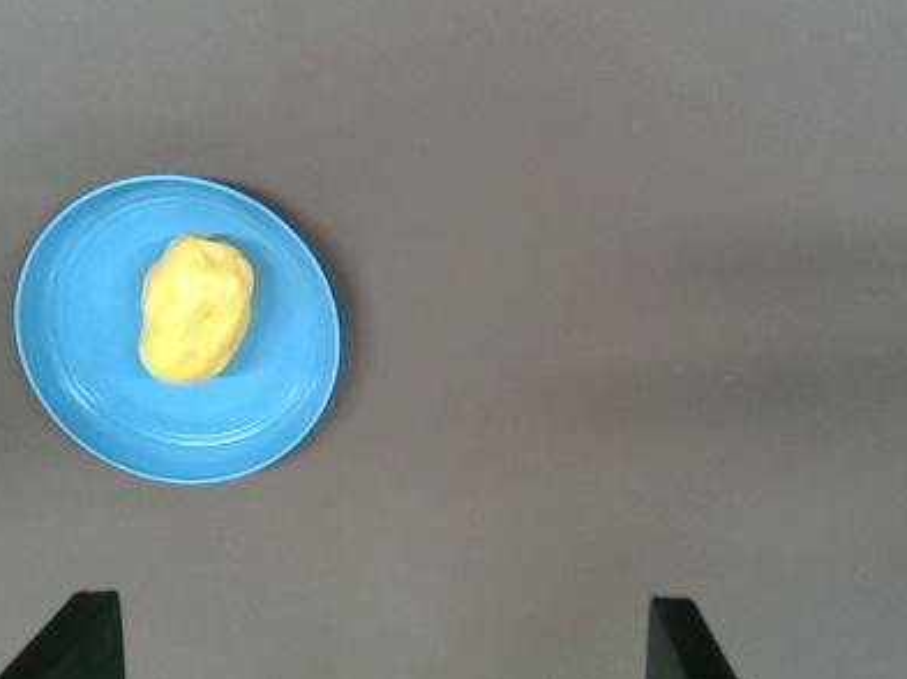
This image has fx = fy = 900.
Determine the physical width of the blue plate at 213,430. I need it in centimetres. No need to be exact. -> I'd put it at 20cm.
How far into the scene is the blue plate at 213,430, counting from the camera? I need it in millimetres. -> It's roughly 574mm from the lens.
